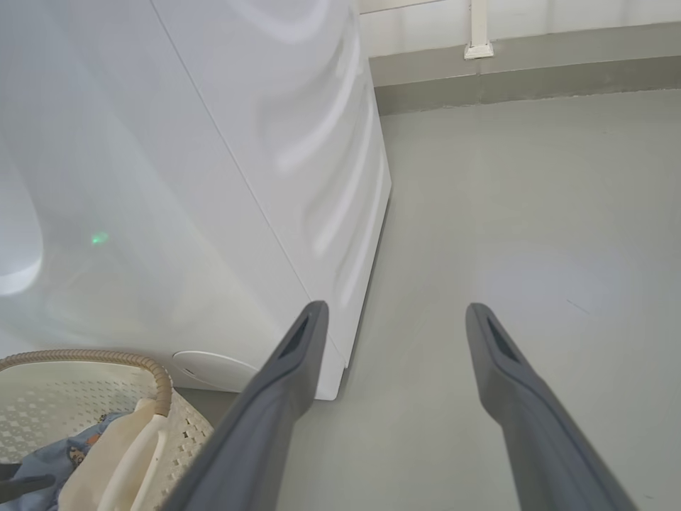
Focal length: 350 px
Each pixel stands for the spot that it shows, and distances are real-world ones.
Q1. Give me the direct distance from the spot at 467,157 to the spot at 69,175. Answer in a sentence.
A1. I get 25.5 inches.

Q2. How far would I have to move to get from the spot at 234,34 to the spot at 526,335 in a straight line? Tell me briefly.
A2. Roughly 15.9 inches.

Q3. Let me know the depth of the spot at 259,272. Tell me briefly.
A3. Roughly 10.2 inches.

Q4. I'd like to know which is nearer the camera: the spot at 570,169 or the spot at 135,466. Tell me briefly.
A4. Should be the spot at 135,466.

